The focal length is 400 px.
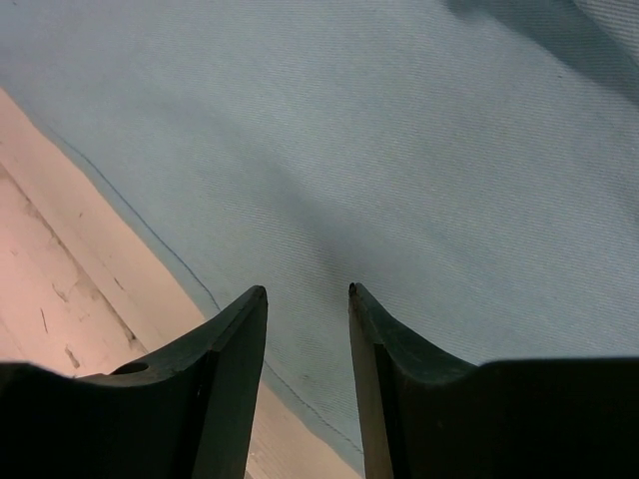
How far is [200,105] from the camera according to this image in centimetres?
23.5

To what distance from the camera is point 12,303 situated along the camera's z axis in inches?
12.08

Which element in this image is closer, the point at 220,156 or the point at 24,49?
the point at 220,156

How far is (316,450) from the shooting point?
9.00 inches

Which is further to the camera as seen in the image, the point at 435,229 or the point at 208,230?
the point at 208,230

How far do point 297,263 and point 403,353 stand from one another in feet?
0.47

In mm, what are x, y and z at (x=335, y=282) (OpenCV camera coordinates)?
(8, 22, 215)

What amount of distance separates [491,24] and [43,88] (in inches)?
11.64

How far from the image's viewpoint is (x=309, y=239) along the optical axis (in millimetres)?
218

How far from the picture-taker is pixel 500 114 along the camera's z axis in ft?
0.60

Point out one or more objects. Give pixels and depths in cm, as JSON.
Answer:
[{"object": "desk", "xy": [60, 259], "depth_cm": 28.7}]

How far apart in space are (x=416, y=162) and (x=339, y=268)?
0.224ft

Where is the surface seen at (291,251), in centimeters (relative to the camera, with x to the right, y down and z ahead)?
(-1.7, 0.5, 22.3)

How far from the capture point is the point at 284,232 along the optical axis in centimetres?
22.3

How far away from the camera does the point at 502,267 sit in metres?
0.19

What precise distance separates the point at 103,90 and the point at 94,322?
16.1cm

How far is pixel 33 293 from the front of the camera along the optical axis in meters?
0.30

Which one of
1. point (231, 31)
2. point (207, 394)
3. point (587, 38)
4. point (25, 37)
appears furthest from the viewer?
point (25, 37)
